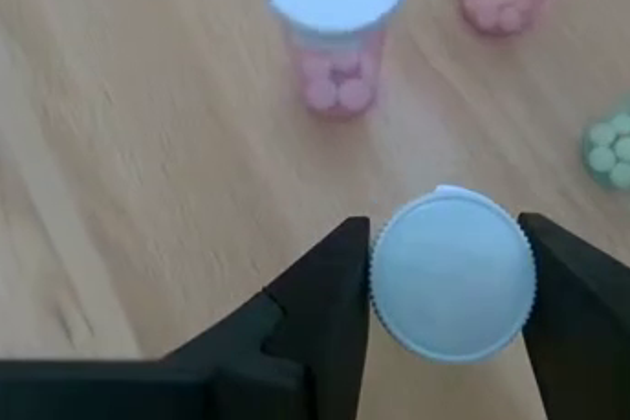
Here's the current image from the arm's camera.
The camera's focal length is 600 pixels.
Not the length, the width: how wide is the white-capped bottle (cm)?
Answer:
around 2.5 cm
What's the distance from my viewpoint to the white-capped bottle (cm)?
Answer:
around 8.6 cm
